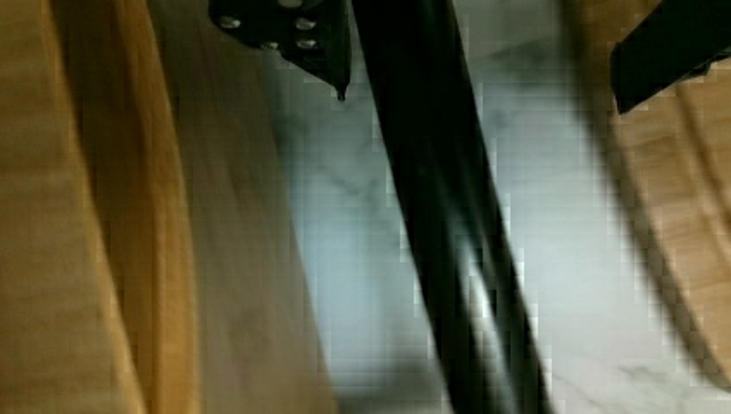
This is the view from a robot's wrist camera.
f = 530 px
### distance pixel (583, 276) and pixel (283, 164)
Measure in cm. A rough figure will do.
I'd say 12 centimeters.

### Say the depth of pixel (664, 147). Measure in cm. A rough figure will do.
Depth: 18 centimeters.

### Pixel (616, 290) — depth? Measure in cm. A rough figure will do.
The camera is 19 centimeters from pixel (616, 290).

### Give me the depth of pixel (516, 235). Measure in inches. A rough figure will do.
I'd estimate 8 inches.

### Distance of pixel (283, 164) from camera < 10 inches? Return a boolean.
true

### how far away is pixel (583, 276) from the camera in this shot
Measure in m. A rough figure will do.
Pixel (583, 276) sits about 0.20 meters away.

